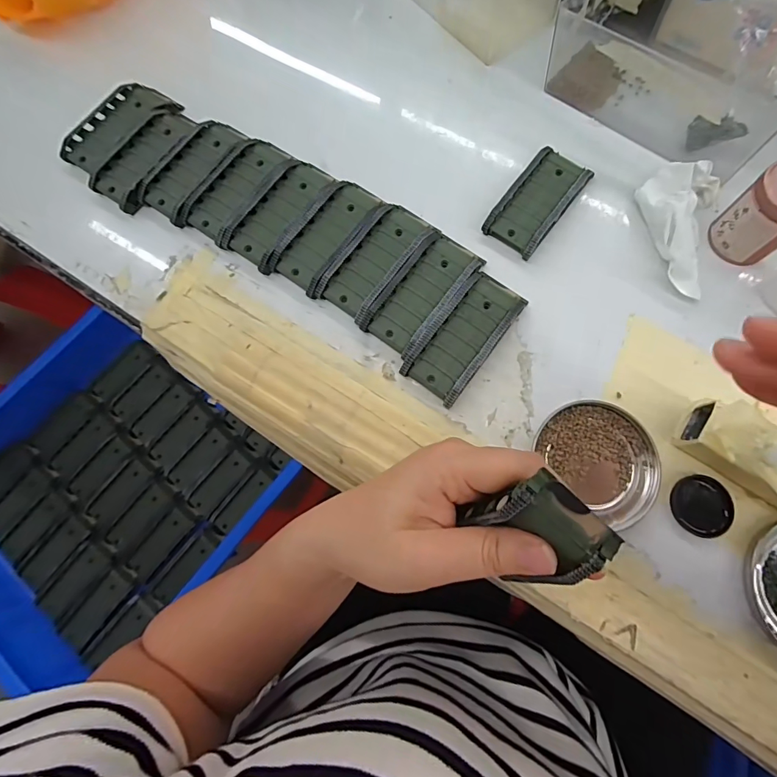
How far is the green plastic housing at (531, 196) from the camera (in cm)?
32.7
